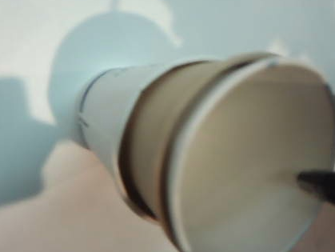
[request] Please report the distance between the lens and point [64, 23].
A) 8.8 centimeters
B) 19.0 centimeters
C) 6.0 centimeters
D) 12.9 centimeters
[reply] B
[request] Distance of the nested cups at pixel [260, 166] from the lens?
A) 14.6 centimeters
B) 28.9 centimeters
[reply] A
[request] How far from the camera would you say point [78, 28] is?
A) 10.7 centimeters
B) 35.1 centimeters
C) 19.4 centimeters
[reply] C
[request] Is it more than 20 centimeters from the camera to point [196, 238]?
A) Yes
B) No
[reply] B
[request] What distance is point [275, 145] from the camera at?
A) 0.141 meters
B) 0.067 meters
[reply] A
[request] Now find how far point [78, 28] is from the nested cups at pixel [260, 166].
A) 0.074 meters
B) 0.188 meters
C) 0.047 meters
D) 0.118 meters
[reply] D
